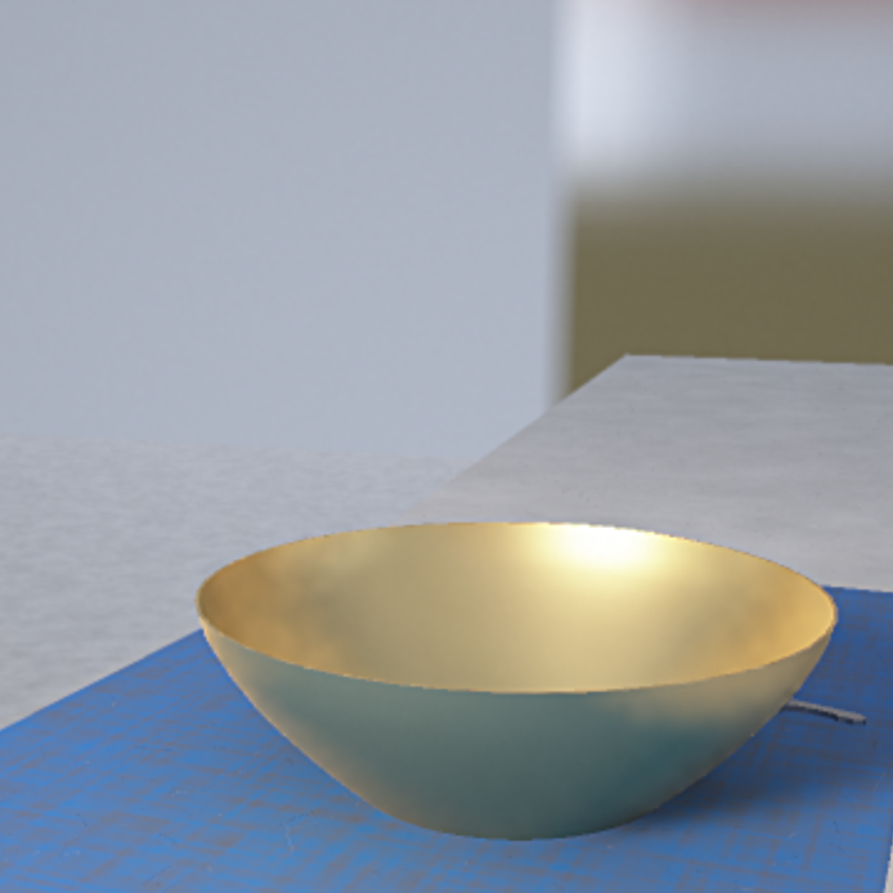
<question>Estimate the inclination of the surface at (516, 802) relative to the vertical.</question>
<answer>~43 deg</answer>
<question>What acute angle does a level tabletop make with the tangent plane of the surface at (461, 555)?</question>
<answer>~64 deg</answer>
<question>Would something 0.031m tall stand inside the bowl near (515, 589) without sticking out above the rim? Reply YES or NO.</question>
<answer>YES</answer>
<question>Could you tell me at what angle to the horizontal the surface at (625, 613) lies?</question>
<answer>~52 deg</answer>
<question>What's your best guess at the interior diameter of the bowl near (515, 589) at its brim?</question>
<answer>~0.202m</answer>
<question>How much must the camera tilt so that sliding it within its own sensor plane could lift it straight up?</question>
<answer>~9 deg</answer>
